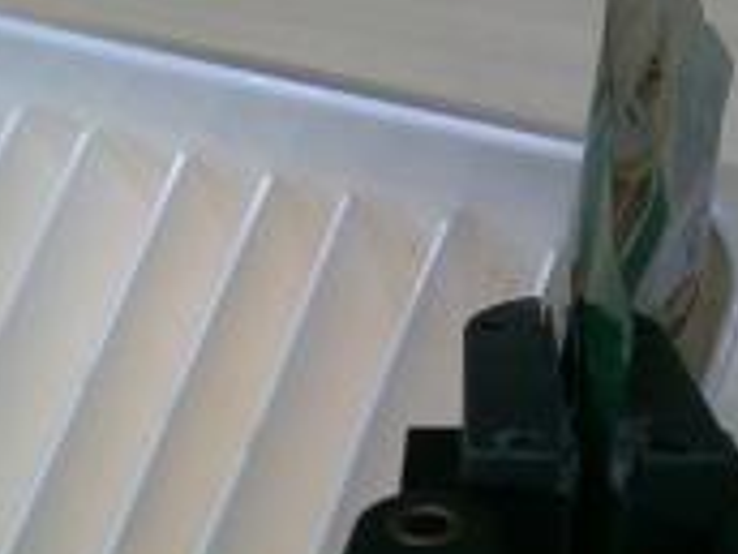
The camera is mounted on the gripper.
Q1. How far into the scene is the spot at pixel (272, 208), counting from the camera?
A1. 23.0cm.

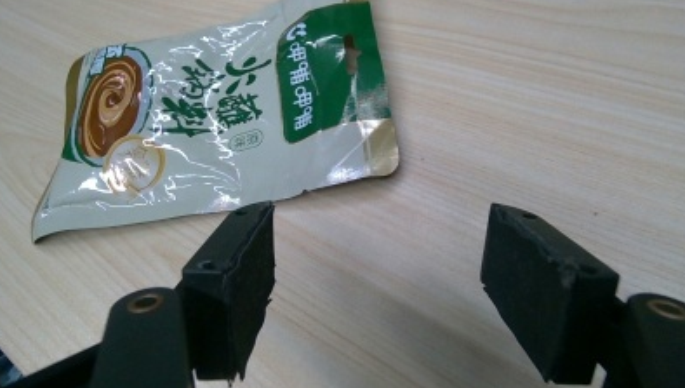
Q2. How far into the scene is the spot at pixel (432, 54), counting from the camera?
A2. 18.2cm.

